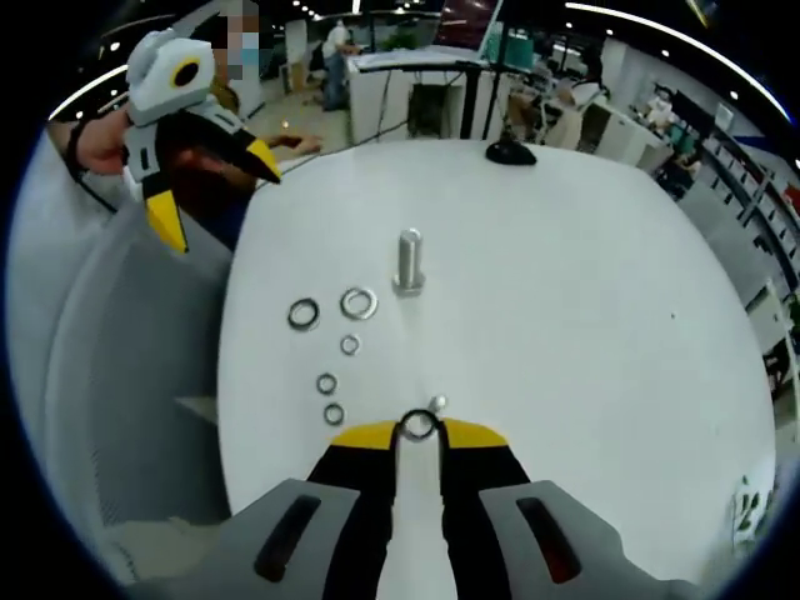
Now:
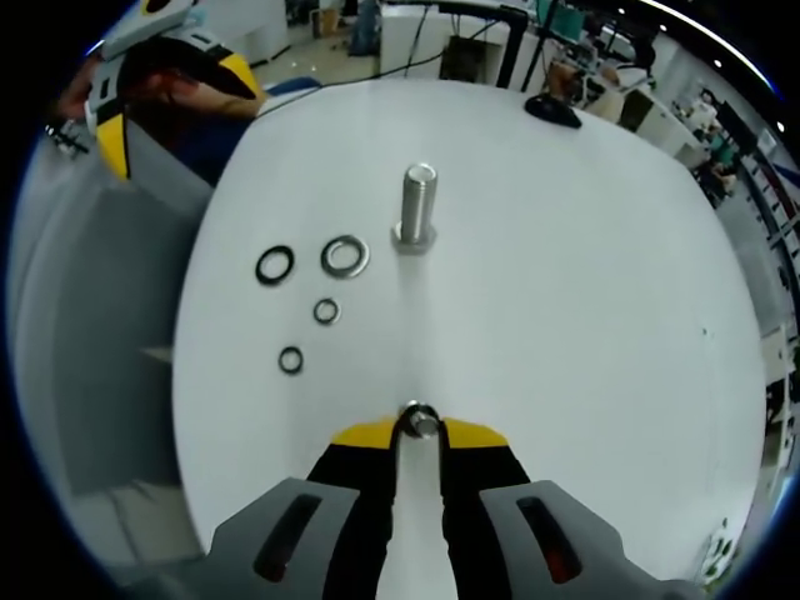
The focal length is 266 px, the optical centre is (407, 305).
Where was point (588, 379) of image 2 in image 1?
[561, 370]
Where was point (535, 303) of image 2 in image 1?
[508, 319]
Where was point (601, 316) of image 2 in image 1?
[566, 321]
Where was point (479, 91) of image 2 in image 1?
[446, 147]
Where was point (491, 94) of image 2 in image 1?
[457, 147]
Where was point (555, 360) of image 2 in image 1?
[530, 359]
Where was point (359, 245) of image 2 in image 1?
[367, 294]
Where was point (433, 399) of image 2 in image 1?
[439, 399]
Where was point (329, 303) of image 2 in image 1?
[351, 339]
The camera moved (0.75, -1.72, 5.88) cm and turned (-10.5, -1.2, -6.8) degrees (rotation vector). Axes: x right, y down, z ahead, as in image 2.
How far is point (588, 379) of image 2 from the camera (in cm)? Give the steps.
In image 1: (561, 370)
Lens distortion: too large to triangulate
Depth by eye ≈ 15.9 cm
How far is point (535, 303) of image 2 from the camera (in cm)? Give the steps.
In image 1: (508, 319)
Lens distortion: too large to triangulate
Depth by eye ≈ 18.0 cm
